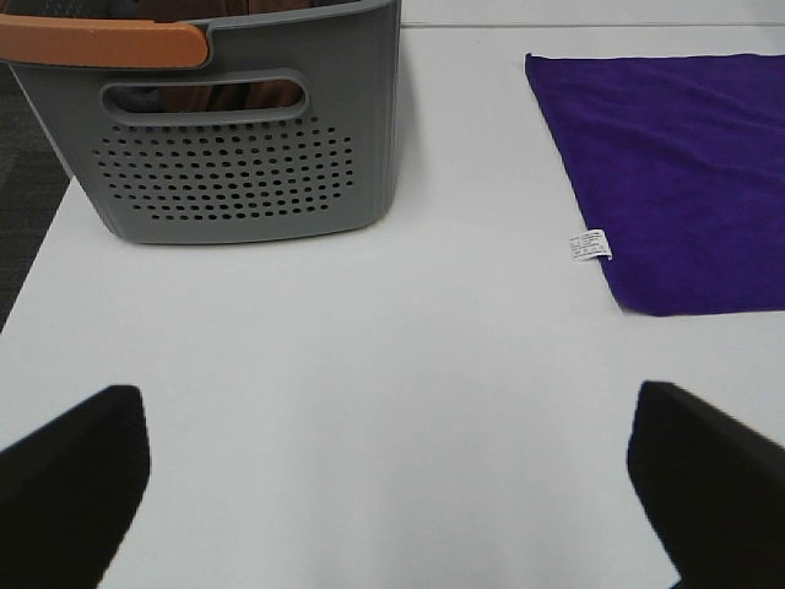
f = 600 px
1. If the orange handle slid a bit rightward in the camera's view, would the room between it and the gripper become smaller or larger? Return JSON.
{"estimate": "smaller"}
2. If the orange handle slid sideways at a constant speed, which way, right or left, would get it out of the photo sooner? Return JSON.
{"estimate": "left"}
